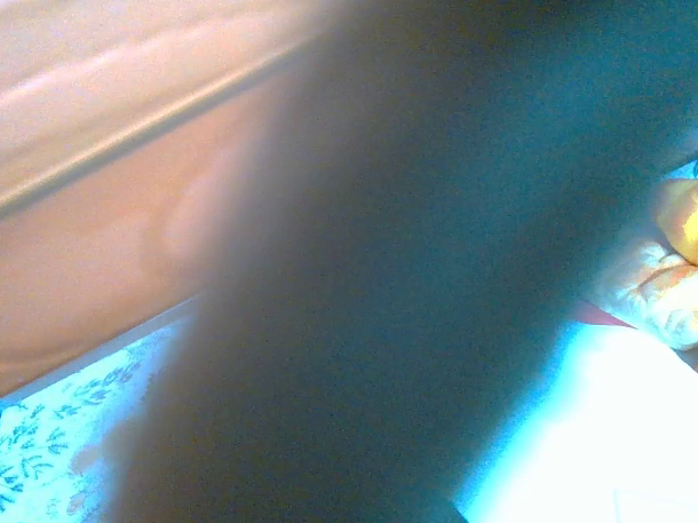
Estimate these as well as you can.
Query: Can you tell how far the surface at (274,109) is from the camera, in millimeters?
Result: 437 millimeters.
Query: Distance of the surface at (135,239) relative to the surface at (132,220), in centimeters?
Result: 2.4 centimeters.
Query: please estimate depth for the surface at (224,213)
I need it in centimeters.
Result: 48.8 centimeters.
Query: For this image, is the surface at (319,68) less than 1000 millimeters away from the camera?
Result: Yep.
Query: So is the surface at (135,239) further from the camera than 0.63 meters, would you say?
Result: Nope.
